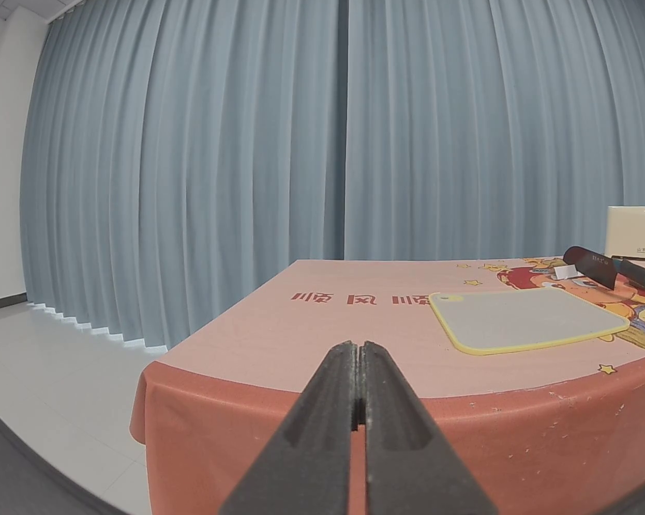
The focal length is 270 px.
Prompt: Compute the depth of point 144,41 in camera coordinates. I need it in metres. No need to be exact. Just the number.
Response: 1.23

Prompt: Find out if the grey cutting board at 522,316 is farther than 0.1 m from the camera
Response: yes

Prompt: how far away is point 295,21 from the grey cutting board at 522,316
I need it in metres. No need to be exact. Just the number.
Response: 1.54

